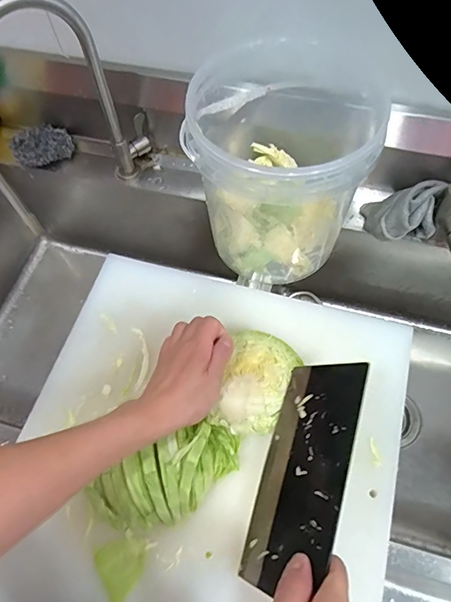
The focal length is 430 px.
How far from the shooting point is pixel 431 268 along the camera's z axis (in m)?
0.69

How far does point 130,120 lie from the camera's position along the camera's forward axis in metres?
0.69

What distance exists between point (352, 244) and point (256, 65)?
0.32 metres

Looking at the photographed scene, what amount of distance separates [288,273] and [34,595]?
1.600ft

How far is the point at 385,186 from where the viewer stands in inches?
27.32

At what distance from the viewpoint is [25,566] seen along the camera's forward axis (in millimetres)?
469

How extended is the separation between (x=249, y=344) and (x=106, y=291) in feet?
0.74

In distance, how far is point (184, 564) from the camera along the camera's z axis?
0.45 m

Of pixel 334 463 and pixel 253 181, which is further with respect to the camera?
pixel 253 181

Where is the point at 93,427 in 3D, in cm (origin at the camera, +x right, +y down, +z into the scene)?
(-11.4, 10.9, 36.9)

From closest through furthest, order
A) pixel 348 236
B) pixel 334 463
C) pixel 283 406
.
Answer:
pixel 334 463
pixel 283 406
pixel 348 236

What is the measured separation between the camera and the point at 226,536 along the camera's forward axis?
18.20 inches

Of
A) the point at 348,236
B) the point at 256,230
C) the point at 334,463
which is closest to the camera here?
the point at 334,463

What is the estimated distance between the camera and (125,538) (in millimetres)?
462

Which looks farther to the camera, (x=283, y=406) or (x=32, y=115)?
(x=32, y=115)

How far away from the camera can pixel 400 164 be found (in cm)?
68.0

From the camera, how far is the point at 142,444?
39.0 centimetres

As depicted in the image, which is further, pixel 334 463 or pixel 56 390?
pixel 56 390

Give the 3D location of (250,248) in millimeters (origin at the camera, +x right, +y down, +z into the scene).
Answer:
(36, -78, 631)

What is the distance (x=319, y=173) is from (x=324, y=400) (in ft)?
0.74

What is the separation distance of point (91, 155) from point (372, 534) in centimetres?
71.4

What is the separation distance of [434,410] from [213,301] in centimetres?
70.2

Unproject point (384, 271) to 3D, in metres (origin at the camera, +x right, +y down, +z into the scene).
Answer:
(0.274, -0.051, 0.741)
